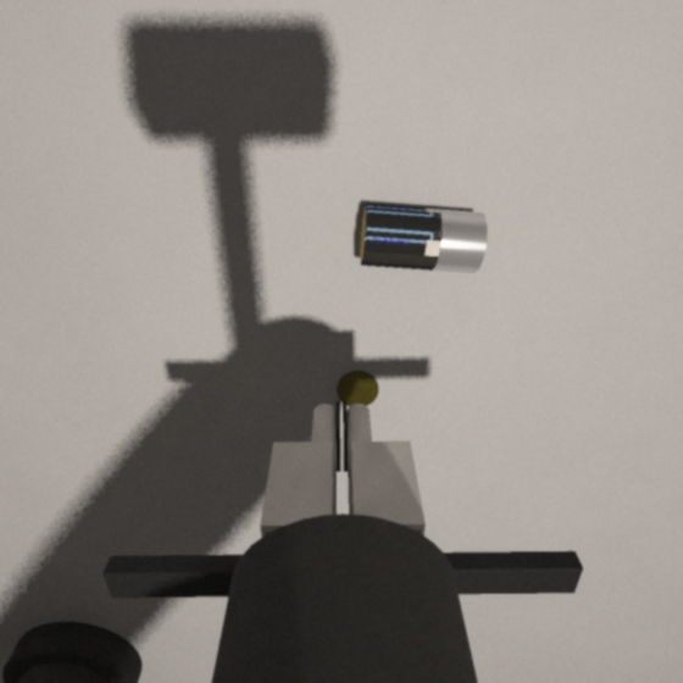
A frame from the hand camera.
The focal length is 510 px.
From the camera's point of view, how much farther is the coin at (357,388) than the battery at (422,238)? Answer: 60 millimeters
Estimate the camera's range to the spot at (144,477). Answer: 294 millimeters
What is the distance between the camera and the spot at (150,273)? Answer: 237 millimeters
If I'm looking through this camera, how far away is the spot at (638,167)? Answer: 218 millimeters
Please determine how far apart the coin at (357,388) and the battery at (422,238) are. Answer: 93 millimeters
